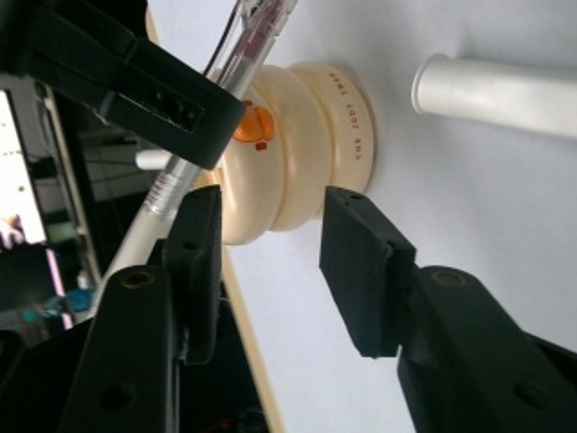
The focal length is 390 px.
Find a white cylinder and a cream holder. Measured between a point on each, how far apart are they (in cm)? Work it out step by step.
White cylinder: pixel (556, 103), depth ~ 13.7 cm
Cream holder: pixel (302, 147), depth ~ 20.5 cm
Offset across the image ~ 8.0 cm
Depth offset = 20.5 - 13.7 = 6.8 cm
Distance = sqrt(offset across the image**2 + depth offset**2) = sqrt(8.0**2 + 6.8**2) = 10.5 cm
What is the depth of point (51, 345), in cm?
6.9
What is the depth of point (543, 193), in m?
0.167
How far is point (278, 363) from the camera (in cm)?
47.1
